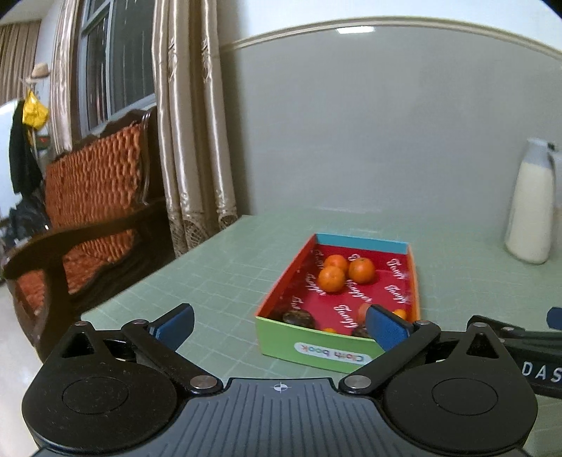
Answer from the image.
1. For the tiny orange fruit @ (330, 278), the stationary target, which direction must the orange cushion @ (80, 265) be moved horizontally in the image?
Right
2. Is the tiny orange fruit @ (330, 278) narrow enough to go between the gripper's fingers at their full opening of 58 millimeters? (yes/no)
Yes
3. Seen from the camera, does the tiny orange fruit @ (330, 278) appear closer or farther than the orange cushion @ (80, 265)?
Closer
